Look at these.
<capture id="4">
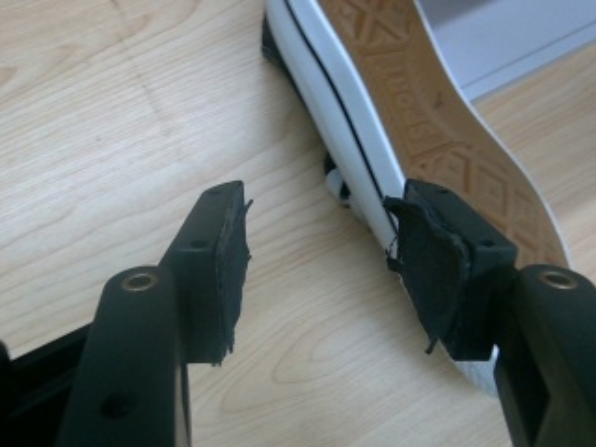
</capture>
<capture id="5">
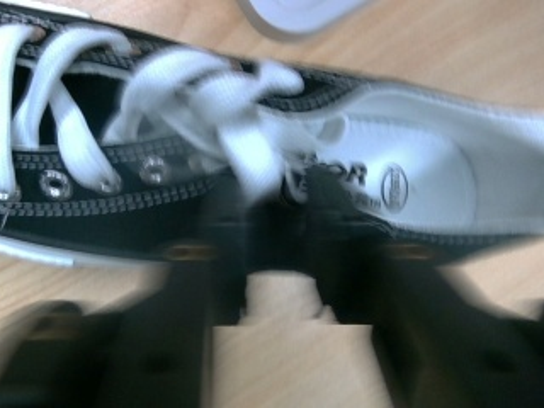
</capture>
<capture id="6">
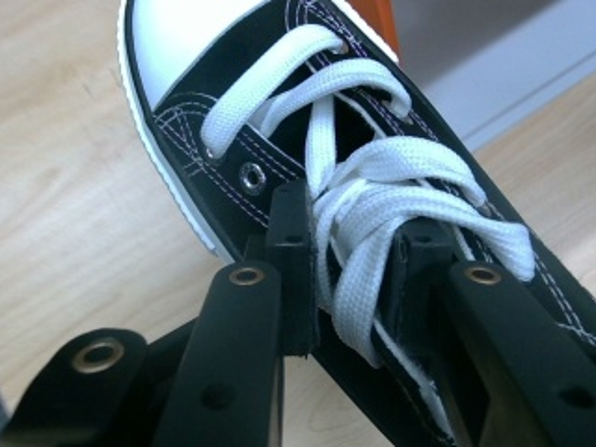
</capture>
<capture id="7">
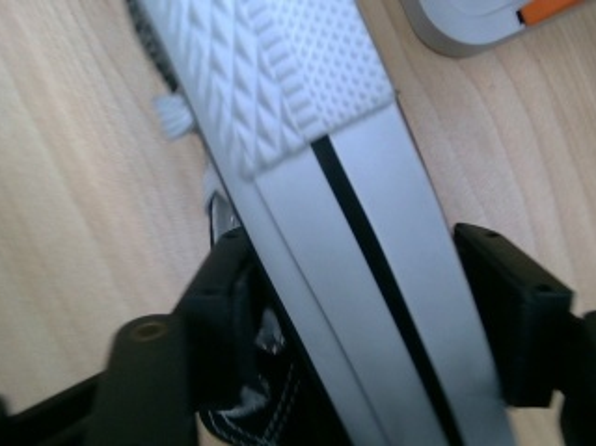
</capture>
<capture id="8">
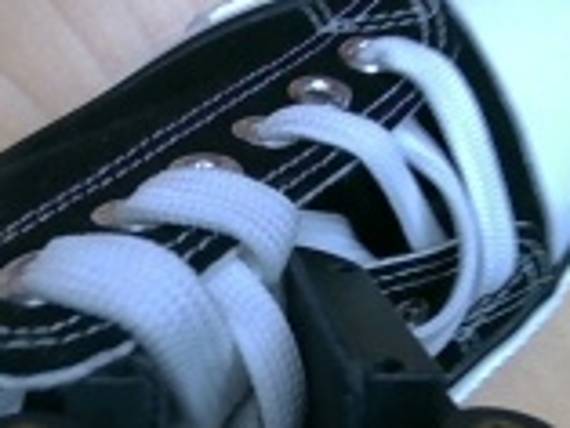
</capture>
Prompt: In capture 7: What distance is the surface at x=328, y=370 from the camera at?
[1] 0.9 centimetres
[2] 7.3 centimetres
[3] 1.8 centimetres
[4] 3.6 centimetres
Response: 2

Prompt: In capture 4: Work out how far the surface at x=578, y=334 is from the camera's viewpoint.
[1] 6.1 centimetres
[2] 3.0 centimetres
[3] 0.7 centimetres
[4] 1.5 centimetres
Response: 1

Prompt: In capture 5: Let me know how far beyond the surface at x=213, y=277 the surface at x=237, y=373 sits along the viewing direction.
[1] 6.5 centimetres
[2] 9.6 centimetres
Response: 2

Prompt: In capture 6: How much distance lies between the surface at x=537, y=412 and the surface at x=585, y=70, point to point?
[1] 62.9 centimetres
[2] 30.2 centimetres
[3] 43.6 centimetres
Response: 2

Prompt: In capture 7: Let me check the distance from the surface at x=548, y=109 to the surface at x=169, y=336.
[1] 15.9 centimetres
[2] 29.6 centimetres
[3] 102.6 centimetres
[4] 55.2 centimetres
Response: 1

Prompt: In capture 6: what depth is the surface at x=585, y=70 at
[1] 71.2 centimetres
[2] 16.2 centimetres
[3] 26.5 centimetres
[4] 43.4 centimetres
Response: 3

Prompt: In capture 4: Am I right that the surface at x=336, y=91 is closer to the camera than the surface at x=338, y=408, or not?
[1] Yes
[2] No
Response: 1

